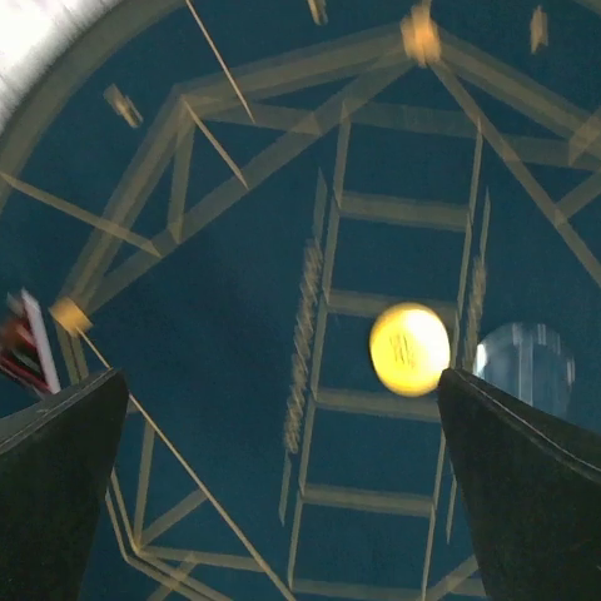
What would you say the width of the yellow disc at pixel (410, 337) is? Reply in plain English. To grasp the yellow disc at pixel (410, 337), the gripper must open about 5.0 centimeters.
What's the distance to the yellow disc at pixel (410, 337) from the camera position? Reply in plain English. The yellow disc at pixel (410, 337) is at a depth of 34.7 centimeters.
